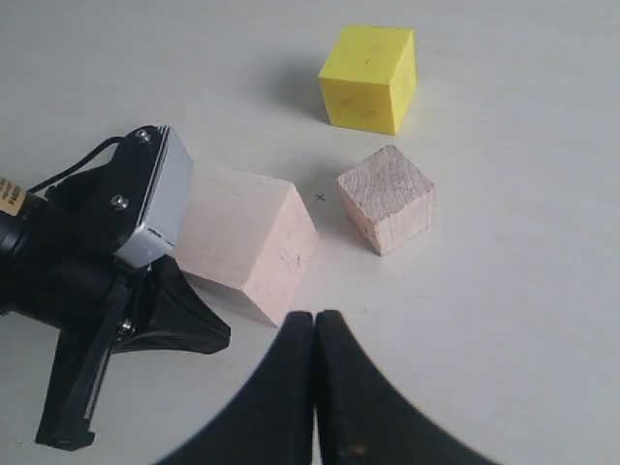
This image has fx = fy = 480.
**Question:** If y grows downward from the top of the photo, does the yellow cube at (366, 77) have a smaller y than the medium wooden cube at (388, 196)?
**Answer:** yes

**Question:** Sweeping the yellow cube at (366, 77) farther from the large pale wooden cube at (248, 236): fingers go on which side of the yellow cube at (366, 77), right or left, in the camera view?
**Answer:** left

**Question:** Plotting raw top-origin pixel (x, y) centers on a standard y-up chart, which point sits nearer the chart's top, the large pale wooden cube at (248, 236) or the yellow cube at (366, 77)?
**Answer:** the large pale wooden cube

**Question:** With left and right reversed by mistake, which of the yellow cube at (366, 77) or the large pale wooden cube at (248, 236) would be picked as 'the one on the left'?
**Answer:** the yellow cube

